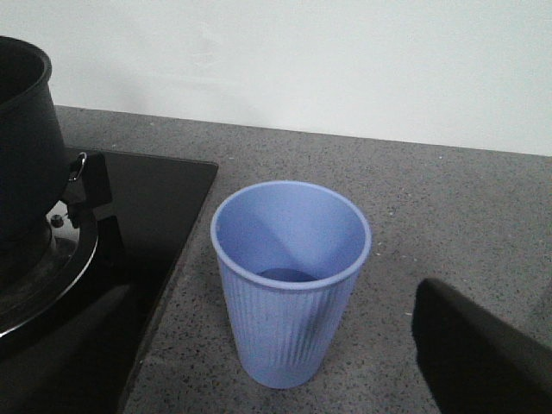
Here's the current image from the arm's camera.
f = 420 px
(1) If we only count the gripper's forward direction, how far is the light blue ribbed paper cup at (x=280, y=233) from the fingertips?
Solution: ~0.143m
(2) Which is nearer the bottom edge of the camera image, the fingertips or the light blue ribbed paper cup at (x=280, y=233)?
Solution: The fingertips
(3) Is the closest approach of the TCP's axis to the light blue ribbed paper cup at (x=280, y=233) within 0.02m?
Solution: No
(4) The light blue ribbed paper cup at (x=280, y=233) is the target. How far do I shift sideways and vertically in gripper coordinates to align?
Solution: Right: 0.002m, down: 0.044m
